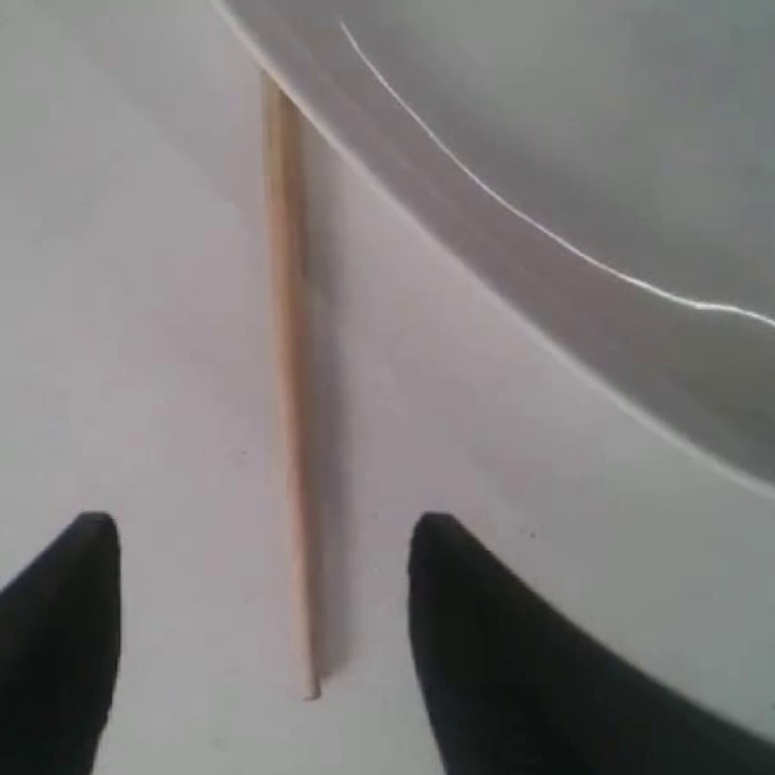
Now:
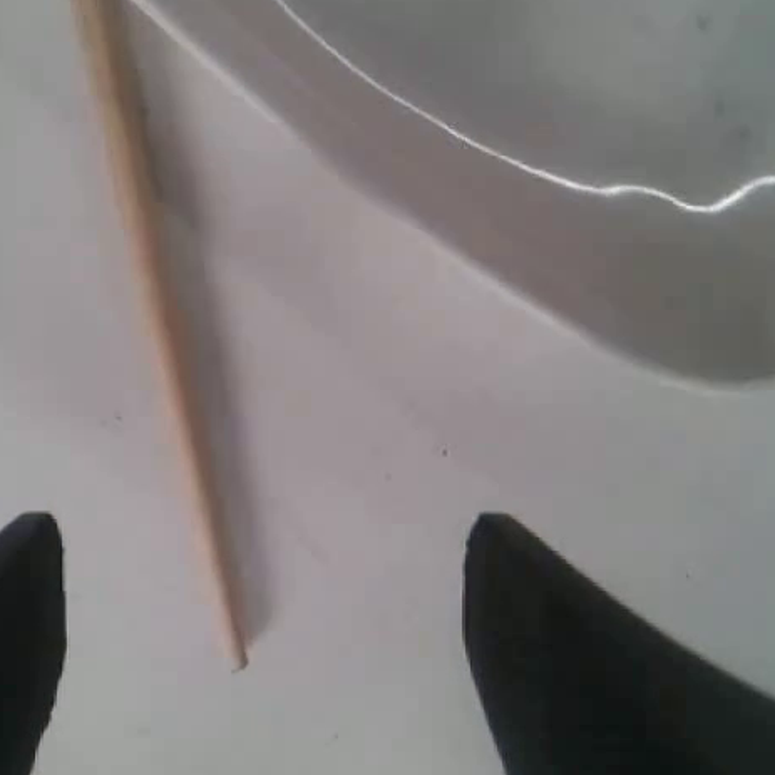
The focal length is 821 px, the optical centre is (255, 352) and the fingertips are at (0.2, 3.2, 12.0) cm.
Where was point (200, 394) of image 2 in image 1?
[314, 442]
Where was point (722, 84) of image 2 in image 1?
out of view
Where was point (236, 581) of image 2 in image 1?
[321, 618]
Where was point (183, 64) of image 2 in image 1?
[338, 171]
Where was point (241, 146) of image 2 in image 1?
[380, 241]
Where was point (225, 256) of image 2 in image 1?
[355, 332]
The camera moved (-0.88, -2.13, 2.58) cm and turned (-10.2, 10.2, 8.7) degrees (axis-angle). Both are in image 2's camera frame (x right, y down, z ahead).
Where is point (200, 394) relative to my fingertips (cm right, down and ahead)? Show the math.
In image 1: (314, 442)
Lens distortion: small
With the camera's turn undone = (314, 442) rotated by (10.2, -10.2, -8.7) degrees = (169, 297)
Shift in y = 297 - 394 = -97 px
Pixels from centre = 297 - 352 = -55 px
Depth = (focal length × move down - pixels from centre × move ahead) / shift = (821 × (-2.13) - (-55) × 2.58) / (-97) = (-1748.73 - (-141.9)) / (-97) = -1606.83 / (-97) = 16.6 cm
Right of the camera = (x - centre x) × depth / focal length = (200 - 255) × 16.6 / 821 = -1.1 cm
Down from the camera = (y - centre y) × depth / focal length = (394 - 352) × 16.6 / 821 = 0.8 cm
Offset = (right, down, depth) - fingertips = (-1.1, 0.8, 16.6) - (0.2, 3.2, 12.0) = (-1.3, -2.4, 4.6) cm
Between the fingers? no
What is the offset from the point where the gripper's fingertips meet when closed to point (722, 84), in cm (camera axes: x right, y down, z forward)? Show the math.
In image 1: out of view, so can't triangulate
Depth ≈ 16.6 cm
Right of the camera ≈ 9.3 cm
Down from the camera ≈ -5.3 cm
Offset = (right, down, depth) - fingertips = (9.3, -5.3, 16.6) - (0.2, 3.2, 12.0) = (9.1, -8.5, 4.6) cm
Between the fingers? no
